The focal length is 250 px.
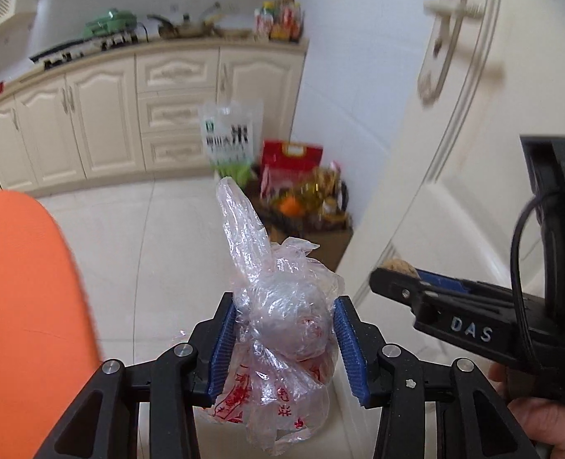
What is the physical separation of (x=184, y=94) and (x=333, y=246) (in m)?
1.034

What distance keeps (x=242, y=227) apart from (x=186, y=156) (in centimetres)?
144.4

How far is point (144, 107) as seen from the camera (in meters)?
1.130

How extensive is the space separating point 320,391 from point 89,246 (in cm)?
130.9

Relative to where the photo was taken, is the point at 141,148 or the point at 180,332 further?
the point at 141,148

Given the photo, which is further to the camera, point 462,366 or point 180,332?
point 180,332

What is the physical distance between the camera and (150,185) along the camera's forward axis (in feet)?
4.577

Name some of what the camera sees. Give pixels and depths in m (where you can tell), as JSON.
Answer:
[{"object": "orange table", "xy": [8, 311]}, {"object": "white door", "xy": [471, 133], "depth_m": 0.333}]

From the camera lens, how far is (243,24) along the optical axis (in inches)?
51.75

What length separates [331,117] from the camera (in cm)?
102.3

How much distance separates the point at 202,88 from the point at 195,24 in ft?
1.341

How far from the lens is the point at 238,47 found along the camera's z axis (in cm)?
105.9

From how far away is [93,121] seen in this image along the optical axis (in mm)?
1064

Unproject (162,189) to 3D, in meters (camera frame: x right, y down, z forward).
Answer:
(-0.674, -0.231, 1.383)

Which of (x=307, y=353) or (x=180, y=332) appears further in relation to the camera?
(x=180, y=332)

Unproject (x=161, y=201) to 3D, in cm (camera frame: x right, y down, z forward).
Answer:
(-64.6, -15.2, 130.9)

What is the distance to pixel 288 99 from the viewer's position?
131.7cm

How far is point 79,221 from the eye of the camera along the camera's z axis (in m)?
1.117
